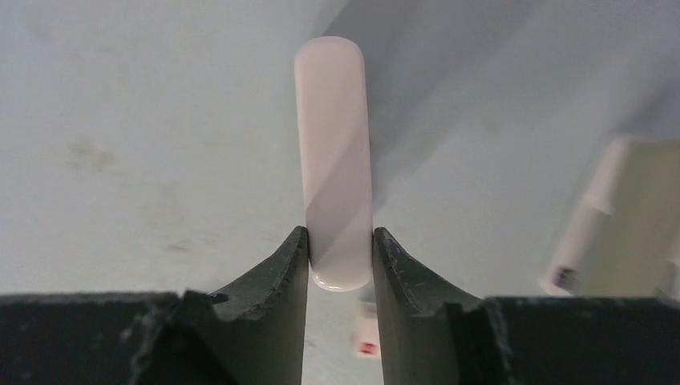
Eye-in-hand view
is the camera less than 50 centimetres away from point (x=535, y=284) yes
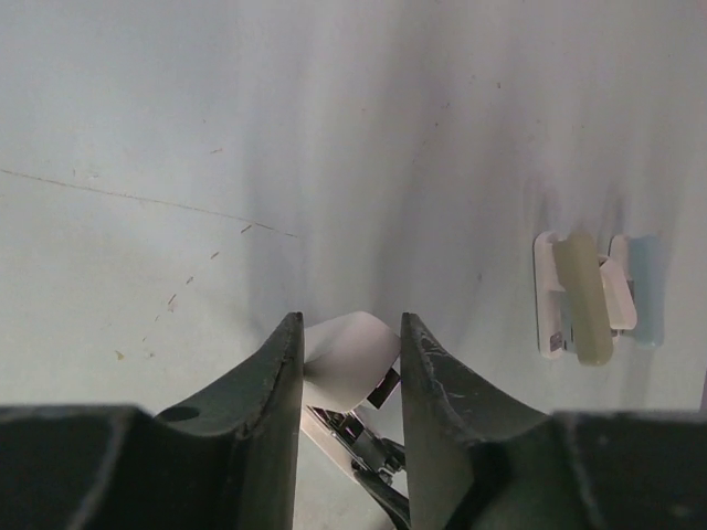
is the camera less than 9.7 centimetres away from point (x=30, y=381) no
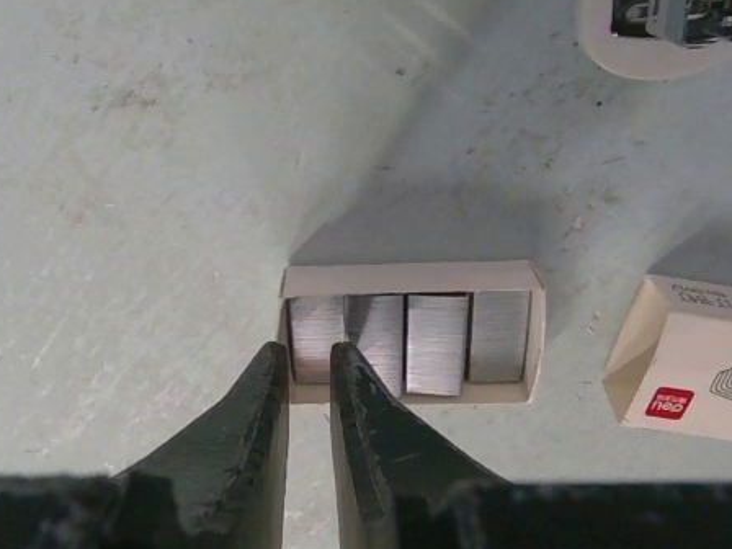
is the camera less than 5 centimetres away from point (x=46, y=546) yes
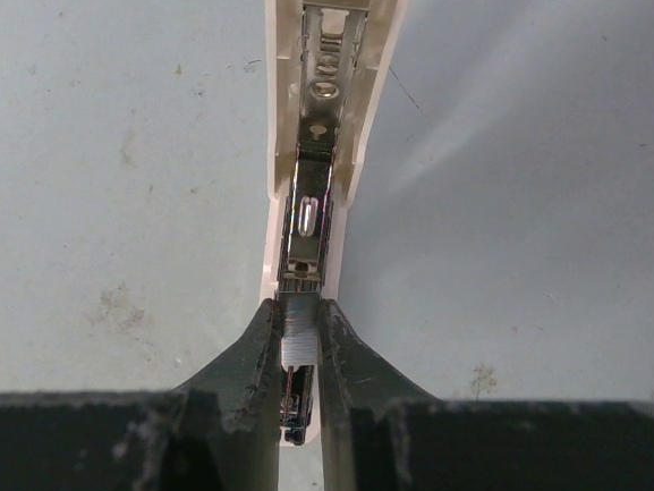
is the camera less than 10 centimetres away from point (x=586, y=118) no
